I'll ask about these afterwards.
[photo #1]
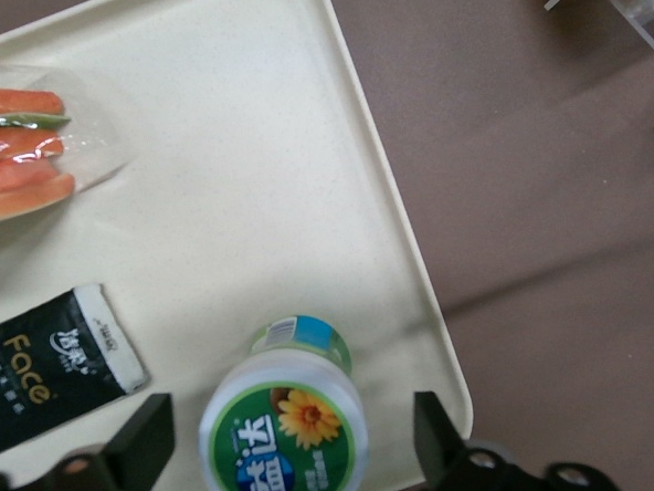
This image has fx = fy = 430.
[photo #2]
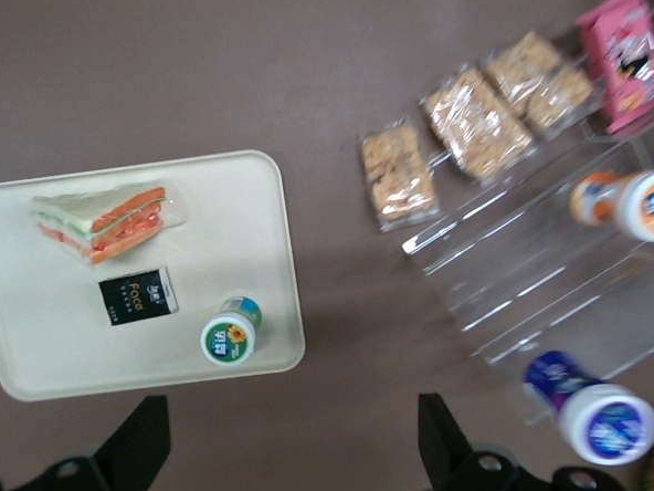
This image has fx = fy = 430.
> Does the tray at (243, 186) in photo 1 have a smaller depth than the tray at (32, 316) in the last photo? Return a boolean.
True
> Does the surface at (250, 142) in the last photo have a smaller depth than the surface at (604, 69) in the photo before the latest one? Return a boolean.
False
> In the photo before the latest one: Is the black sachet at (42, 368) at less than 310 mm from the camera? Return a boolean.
True
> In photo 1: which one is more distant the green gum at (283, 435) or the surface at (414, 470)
The surface at (414, 470)
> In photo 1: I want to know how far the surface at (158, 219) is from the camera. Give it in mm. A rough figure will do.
About 208 mm
